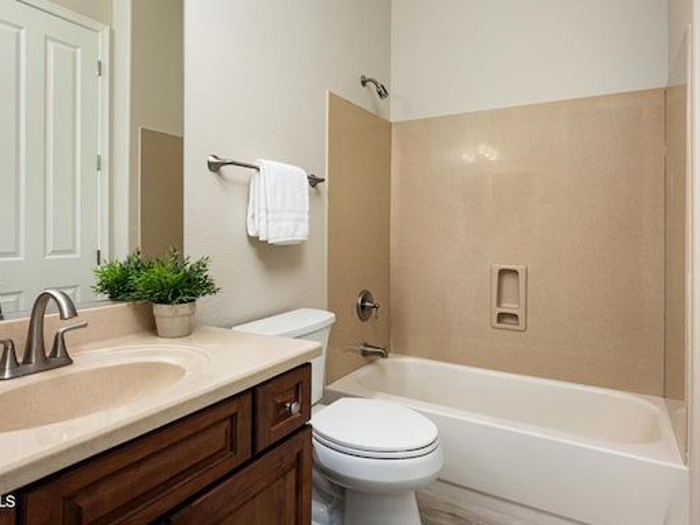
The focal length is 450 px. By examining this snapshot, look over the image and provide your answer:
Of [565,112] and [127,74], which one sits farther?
[565,112]

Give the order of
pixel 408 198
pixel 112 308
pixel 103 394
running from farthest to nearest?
pixel 408 198 → pixel 112 308 → pixel 103 394

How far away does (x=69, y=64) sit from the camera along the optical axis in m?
1.16

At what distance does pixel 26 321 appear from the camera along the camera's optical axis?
3.41 feet

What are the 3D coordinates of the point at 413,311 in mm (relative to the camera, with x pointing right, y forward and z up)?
(385, 2670, -293)

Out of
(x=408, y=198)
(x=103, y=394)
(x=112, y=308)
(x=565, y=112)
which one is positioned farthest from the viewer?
(x=408, y=198)

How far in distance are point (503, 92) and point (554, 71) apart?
0.26 metres

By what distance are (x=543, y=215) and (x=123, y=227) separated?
192cm

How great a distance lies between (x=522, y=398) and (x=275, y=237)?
1534mm

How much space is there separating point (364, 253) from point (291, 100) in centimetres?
91

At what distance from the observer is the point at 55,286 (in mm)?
1163

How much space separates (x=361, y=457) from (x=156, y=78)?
132cm

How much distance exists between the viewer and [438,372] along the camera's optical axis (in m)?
2.51

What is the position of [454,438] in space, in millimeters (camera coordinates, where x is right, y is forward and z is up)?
(434, 1828, -727)

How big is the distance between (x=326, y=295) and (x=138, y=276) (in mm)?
1042

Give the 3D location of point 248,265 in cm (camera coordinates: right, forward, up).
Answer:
(-39, 174, -1)

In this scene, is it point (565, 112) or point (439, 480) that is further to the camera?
point (565, 112)

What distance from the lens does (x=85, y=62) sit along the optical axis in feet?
3.90

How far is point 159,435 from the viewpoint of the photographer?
76 centimetres

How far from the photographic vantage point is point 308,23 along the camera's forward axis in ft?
6.63

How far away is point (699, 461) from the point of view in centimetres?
135

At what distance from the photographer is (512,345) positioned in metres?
2.37

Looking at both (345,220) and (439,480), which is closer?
(439,480)
